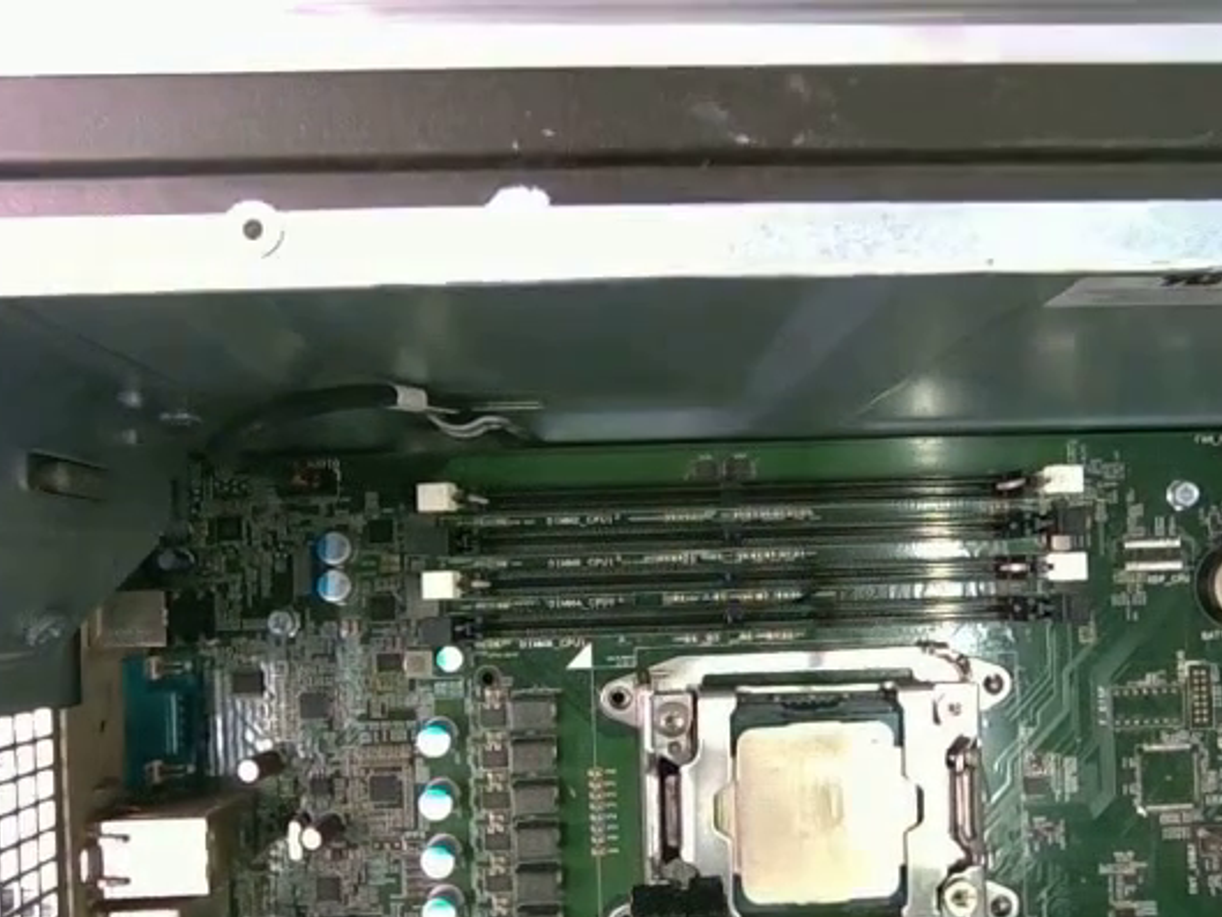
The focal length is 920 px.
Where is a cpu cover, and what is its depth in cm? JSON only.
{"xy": [689, 784], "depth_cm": 22.0}
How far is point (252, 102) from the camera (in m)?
0.078
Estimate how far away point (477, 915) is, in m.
0.224
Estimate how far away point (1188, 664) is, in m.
0.233
